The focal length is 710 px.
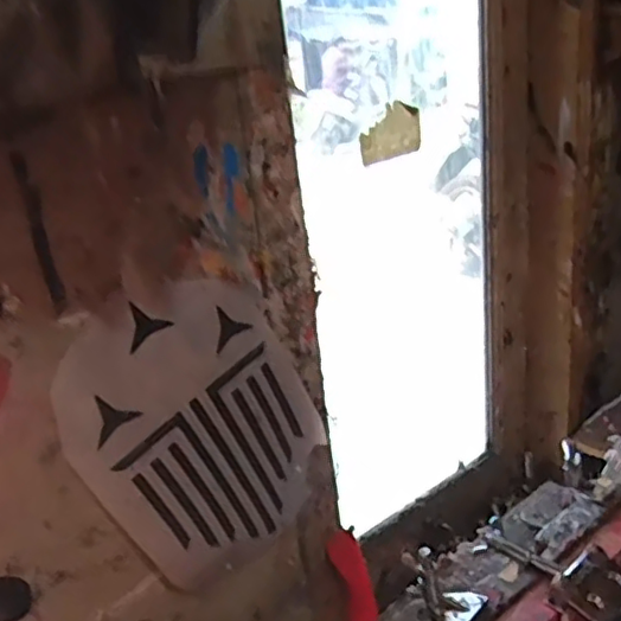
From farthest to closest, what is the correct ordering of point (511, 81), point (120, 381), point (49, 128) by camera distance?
point (511, 81), point (120, 381), point (49, 128)

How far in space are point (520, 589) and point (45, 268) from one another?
38.2 centimetres

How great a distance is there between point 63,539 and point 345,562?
0.781 feet

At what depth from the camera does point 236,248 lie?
480 mm

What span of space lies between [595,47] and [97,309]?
576mm

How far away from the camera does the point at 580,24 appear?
0.71m

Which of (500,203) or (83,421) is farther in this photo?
(500,203)

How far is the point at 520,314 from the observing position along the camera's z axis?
845mm

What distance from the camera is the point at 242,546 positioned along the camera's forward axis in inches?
19.99

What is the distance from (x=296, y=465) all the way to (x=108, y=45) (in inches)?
13.60

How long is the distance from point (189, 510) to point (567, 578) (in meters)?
0.27

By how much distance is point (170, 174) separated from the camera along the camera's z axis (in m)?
0.44

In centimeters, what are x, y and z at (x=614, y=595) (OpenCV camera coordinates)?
(21.3, 20.0, 46.6)

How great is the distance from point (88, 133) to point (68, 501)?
21.4cm

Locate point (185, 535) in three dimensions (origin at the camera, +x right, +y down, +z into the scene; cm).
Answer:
(-8.1, 14.8, 46.5)

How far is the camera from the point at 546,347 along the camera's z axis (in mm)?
842

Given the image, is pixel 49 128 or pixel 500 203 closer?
pixel 49 128

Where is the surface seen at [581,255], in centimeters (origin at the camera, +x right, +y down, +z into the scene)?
(31.2, -6.4, 79.2)

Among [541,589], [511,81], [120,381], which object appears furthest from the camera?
[511,81]

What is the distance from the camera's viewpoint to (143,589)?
0.48 m

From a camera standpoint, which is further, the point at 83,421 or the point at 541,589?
the point at 541,589

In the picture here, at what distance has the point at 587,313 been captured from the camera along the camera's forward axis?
79.7 cm

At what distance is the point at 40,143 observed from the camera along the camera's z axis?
15.40 inches
